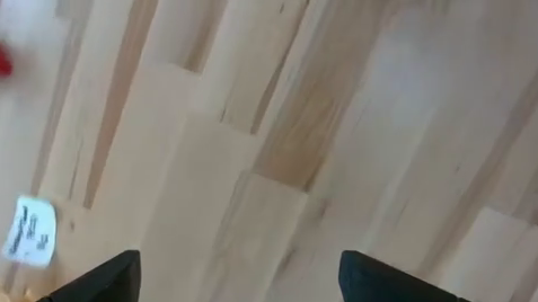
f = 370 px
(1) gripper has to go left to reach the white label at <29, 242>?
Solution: yep
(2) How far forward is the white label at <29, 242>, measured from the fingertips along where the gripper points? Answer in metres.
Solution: 0.150 m
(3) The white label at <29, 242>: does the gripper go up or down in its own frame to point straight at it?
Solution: down
